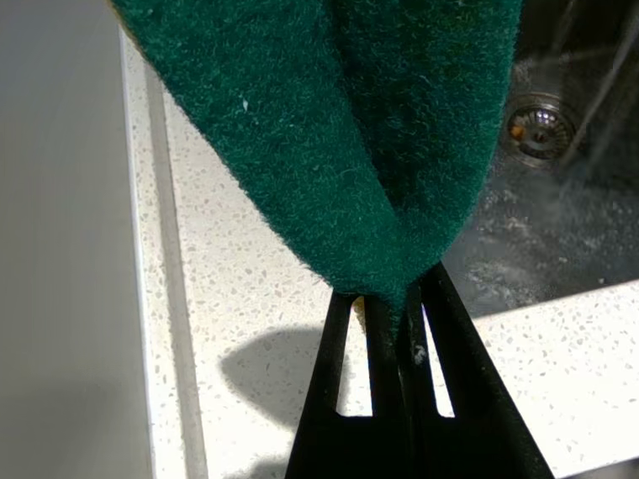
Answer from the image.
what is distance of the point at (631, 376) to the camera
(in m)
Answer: ~0.309m
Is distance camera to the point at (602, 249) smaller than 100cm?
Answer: Yes
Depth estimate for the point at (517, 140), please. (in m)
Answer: ~0.690m
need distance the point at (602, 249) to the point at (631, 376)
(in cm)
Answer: ~33.3cm
